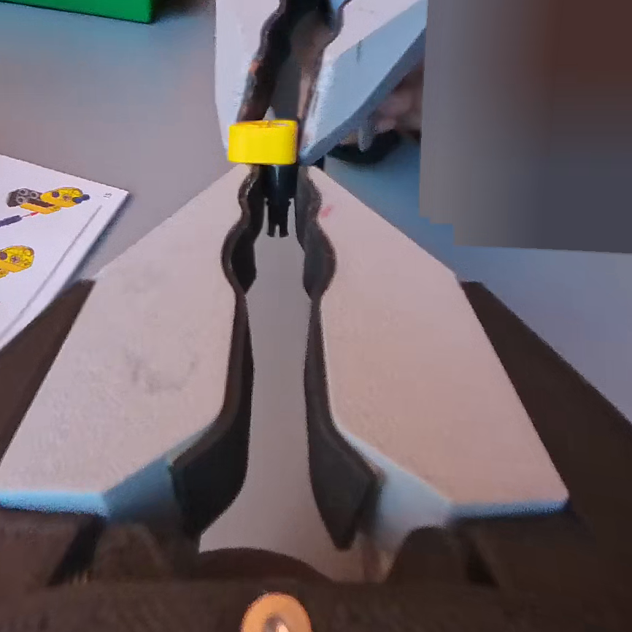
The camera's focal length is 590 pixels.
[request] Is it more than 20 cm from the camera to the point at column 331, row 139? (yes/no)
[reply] No
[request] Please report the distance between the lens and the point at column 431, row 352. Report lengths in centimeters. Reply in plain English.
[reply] Measured from the camera, the point at column 431, row 352 is 8.5 cm away.
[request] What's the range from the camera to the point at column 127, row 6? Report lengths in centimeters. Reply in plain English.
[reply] The camera sees the point at column 127, row 6 at a depth of 31.6 cm.
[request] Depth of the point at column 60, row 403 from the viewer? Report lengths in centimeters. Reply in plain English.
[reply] In this image, the depth of the point at column 60, row 403 is roughly 7.6 cm.
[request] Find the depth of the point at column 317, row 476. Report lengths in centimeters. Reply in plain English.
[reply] In this image, the depth of the point at column 317, row 476 is roughly 8.3 cm.
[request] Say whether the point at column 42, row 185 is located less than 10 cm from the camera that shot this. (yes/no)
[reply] No
